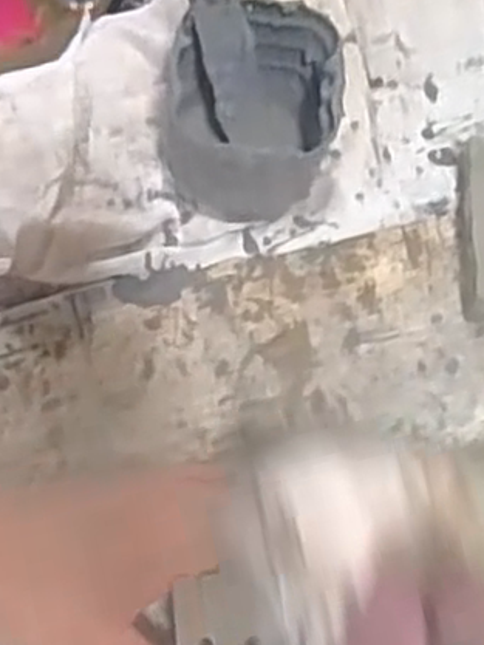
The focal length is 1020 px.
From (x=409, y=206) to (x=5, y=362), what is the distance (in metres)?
0.176

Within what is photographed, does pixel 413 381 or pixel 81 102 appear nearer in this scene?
pixel 413 381

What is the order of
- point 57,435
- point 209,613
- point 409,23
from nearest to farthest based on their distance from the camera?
1. point 209,613
2. point 57,435
3. point 409,23

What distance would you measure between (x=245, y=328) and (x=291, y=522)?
0.492ft

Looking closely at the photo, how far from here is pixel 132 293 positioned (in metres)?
0.422

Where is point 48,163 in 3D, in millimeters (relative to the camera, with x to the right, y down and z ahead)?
(-81, -66, 441)

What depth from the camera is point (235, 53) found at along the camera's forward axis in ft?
1.301

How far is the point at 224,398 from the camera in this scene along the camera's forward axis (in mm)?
401

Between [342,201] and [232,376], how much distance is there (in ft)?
0.276

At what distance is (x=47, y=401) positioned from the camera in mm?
404

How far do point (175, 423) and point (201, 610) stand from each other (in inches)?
3.97

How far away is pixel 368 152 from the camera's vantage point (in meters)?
0.434

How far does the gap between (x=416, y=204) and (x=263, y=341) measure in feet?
0.278

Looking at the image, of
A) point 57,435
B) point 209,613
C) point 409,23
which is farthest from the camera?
point 409,23

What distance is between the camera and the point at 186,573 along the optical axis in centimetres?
31.4

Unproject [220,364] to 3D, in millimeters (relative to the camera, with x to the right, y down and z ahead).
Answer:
(-9, 17, 406)

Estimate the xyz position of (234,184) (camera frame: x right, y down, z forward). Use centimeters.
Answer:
(-0.3, -5.1, 39.5)

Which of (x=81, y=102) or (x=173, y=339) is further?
(x=81, y=102)

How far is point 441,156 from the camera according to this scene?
437mm

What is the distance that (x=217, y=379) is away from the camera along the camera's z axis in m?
0.404

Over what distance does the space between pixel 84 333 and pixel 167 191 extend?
0.073 metres

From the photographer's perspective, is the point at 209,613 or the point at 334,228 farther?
the point at 334,228

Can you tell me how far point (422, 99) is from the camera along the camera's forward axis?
17.67 inches
